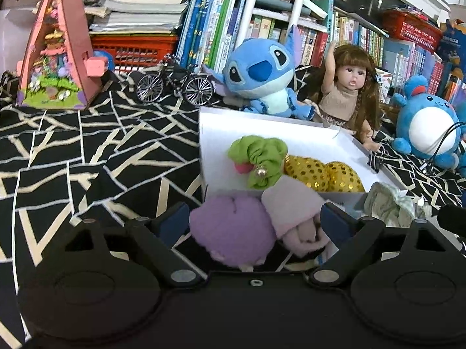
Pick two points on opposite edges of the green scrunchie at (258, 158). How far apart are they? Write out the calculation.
Actual size ≈ 6.6 cm
Edge pixels: (231, 159), (283, 165)
Size in pixels = sqrt((283 - 231)^2 + (165 - 159)^2) = 52 px
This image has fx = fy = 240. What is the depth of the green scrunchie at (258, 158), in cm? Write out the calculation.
Depth = focal length * actual size / size in pixels = 240 * 6.6 / 52 = 30.5 cm
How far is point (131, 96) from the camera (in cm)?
47.7
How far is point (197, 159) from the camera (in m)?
0.332
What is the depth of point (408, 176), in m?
0.450
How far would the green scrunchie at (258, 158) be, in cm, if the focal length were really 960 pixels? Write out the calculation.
Depth = focal length * actual size / size in pixels = 960 * 6.6 / 52 = 121.8 cm
